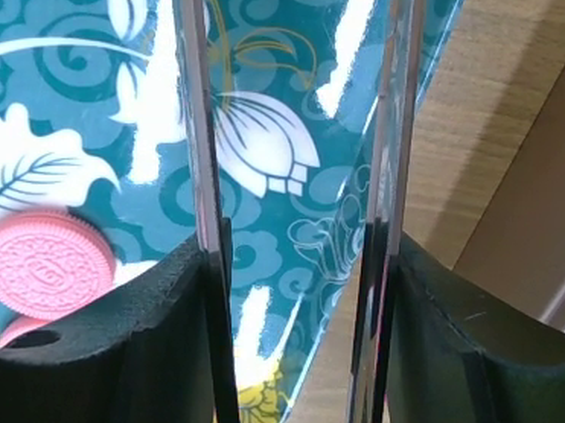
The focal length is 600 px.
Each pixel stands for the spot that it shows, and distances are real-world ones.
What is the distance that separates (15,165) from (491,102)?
15.4cm

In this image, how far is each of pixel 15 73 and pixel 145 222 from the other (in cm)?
6.4

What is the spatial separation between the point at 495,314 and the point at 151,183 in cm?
13.7

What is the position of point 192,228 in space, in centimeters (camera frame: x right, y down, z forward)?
(-3.1, 0.6, 20.9)

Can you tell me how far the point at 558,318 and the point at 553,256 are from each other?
0.059ft

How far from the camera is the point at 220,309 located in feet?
0.375

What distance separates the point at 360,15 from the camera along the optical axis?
16.5 centimetres

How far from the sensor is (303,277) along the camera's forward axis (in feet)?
0.745

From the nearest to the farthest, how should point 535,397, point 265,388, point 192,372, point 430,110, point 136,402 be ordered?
point 535,397
point 136,402
point 192,372
point 430,110
point 265,388

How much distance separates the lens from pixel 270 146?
0.625 feet

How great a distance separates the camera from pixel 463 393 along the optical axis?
0.067m

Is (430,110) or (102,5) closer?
(102,5)

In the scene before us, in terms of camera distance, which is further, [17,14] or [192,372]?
[17,14]

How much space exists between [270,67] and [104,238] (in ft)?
0.279

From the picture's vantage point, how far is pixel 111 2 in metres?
0.160

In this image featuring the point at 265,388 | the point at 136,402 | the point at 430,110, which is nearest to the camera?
the point at 136,402

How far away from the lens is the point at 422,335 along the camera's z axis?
8.8 centimetres

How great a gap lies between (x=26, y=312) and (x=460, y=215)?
16.2 centimetres

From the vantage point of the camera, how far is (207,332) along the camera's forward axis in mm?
115

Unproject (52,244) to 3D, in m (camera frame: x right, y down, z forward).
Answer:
(-0.077, 0.011, 0.202)

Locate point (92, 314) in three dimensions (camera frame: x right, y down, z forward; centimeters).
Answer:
(-2.6, 1.4, 8.4)

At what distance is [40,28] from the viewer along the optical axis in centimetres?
16.3

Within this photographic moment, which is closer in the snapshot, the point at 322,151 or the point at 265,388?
the point at 322,151
